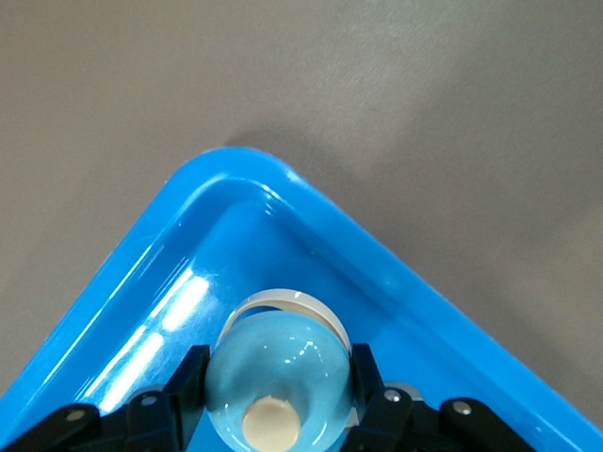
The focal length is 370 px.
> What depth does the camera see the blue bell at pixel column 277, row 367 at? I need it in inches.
About 4.9 in.
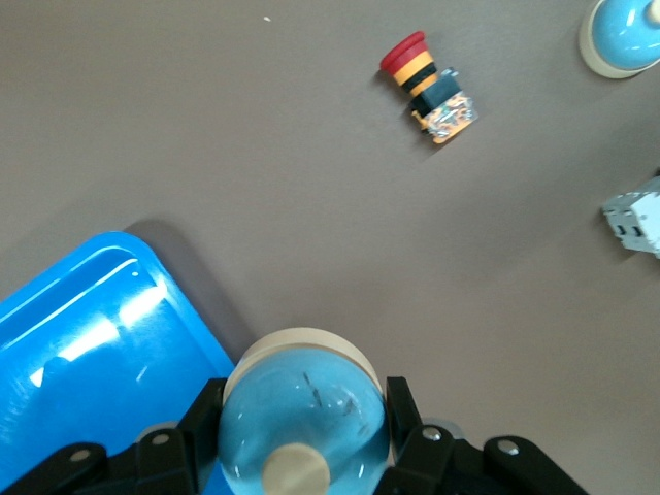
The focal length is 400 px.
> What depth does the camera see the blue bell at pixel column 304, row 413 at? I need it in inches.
About 4.6 in.
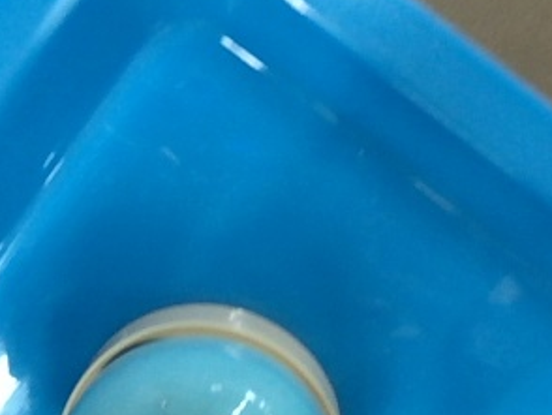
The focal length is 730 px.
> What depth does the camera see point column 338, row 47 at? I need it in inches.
About 5.3 in.
